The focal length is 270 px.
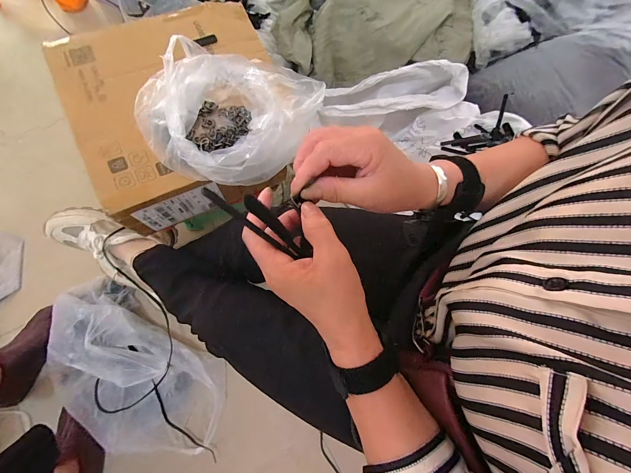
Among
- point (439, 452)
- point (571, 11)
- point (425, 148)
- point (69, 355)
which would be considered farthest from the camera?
point (571, 11)

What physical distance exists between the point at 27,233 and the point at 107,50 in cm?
58.9

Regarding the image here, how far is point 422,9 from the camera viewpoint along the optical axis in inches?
27.32

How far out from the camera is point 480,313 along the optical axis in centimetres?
17.7

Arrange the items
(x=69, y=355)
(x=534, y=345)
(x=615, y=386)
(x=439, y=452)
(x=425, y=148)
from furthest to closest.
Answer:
1. (x=425, y=148)
2. (x=69, y=355)
3. (x=439, y=452)
4. (x=534, y=345)
5. (x=615, y=386)

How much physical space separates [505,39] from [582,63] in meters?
0.23

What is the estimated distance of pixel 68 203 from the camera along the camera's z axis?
0.83 meters

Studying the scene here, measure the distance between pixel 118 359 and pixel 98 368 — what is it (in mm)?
33

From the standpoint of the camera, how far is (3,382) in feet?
1.92

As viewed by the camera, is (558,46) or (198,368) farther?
(558,46)

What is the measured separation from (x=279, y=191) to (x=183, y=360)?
47.6cm

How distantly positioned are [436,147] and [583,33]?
2.133 feet

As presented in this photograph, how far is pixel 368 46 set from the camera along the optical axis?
0.71 metres

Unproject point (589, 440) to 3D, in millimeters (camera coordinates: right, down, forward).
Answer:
(118, 87, 116)

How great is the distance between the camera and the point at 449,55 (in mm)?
767

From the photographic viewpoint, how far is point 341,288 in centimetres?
20.9

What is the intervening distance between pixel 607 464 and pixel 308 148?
9.61 inches

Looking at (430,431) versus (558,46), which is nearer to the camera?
(430,431)

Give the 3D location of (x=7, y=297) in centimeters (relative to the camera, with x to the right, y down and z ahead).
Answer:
(-80.3, 16.0, 70.8)

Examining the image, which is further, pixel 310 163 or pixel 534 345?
pixel 310 163

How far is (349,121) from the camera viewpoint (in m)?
0.79

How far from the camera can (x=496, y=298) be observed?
0.17m

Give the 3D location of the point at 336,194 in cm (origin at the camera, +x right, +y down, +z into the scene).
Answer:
(1.8, -3.6, 23.4)
